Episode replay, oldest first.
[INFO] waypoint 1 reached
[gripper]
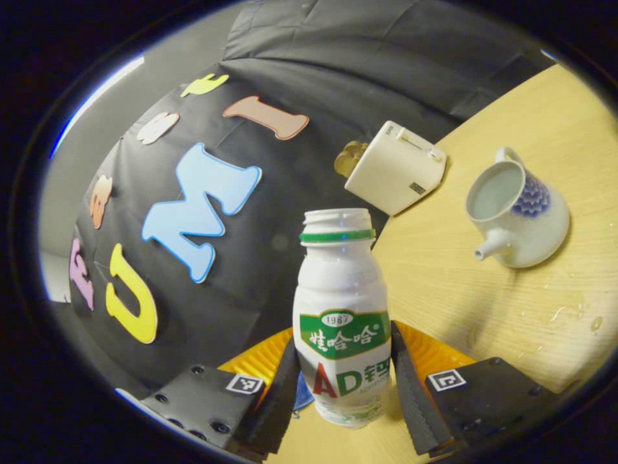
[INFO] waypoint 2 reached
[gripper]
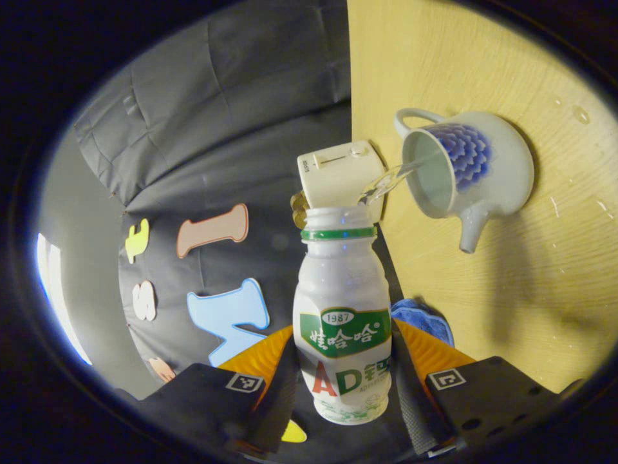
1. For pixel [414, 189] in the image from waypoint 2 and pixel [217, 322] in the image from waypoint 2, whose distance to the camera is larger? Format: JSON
{"estimate": "pixel [217, 322] in the image from waypoint 2"}
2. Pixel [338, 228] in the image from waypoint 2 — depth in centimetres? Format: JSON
{"estimate_cm": 10.0}
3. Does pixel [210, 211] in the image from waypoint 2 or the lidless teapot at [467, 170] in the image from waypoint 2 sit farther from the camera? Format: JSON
{"estimate": "pixel [210, 211] in the image from waypoint 2"}
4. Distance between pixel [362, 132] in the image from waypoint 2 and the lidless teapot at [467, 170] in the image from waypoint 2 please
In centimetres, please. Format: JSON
{"estimate_cm": 48.1}
